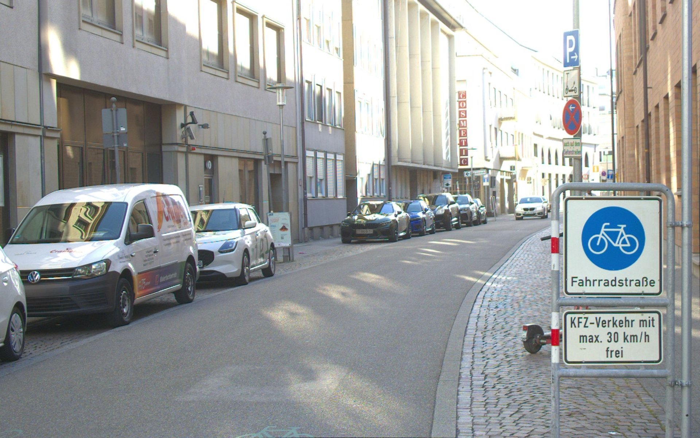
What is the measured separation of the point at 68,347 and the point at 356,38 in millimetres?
38880

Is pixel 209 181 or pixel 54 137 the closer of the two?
pixel 54 137

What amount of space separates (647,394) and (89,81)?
1679cm

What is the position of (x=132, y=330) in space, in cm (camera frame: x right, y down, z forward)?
(-260, 140, 1510)

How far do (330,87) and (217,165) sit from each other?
13460 mm

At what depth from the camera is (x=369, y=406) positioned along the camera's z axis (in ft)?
30.3

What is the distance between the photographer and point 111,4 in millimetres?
26018

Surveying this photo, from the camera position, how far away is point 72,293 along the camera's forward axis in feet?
49.2

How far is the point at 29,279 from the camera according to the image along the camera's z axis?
12.9 meters

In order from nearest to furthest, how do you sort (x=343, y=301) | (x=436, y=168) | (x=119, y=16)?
(x=343, y=301) → (x=119, y=16) → (x=436, y=168)

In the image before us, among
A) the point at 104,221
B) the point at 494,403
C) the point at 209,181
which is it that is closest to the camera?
the point at 494,403

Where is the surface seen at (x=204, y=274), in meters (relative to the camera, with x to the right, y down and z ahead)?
(-2.17, 0.90, 18.91)

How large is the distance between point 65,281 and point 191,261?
3.34 metres

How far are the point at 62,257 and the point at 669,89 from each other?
17.9m

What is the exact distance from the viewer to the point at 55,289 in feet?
49.0

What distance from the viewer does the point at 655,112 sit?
34970mm

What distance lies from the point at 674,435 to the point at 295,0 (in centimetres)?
3406

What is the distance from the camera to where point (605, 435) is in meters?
8.22

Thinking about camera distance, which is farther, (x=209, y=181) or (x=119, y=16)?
(x=209, y=181)

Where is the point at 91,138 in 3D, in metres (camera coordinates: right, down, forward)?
(-5.25, -1.54, 25.60)

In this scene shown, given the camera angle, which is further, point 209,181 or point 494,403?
point 209,181

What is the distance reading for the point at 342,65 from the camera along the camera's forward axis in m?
47.2

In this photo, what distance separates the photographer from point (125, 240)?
624 inches
